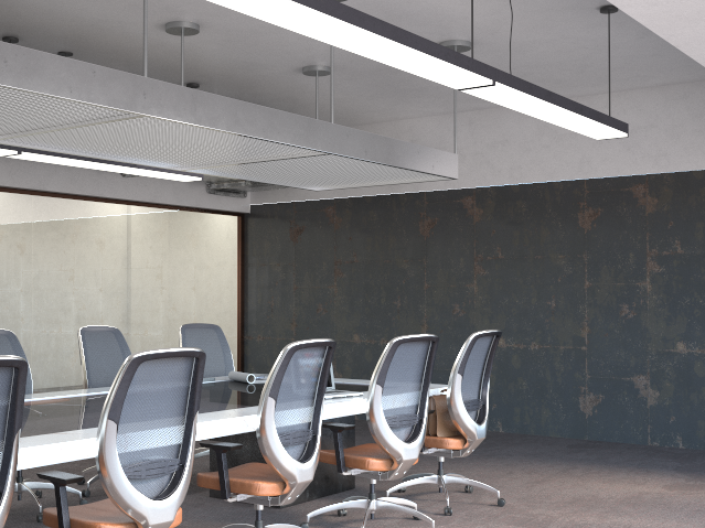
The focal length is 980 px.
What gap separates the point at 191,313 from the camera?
448 inches

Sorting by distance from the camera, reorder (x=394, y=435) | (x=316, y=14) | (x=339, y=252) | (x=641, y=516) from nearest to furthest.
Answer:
(x=316, y=14), (x=394, y=435), (x=641, y=516), (x=339, y=252)

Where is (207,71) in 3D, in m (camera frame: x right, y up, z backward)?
(-1.26, 1.68, -8.49)

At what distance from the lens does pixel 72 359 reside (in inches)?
390

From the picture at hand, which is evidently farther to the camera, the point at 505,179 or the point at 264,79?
the point at 505,179

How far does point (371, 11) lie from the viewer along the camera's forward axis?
6799 millimetres

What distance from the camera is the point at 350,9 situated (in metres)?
3.97

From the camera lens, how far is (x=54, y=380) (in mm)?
9721

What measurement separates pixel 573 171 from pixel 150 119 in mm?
5611

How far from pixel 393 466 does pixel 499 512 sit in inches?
43.1

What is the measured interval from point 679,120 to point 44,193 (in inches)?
241

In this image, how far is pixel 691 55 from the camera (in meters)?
4.84

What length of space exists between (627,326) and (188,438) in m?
6.24

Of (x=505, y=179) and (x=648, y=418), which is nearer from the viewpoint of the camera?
(x=648, y=418)

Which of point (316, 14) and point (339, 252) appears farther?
point (339, 252)

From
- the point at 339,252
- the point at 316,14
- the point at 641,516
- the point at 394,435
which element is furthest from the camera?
the point at 339,252

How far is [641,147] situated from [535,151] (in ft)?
3.49

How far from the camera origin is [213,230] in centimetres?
1172

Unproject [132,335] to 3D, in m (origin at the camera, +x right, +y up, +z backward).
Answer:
(-2.40, -0.79, -10.61)

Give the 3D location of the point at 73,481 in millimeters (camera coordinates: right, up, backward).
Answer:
(-1117, -870, -3857)

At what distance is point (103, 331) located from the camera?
7212 millimetres

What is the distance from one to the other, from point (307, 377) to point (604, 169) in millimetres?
5502

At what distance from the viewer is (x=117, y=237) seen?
1046 cm
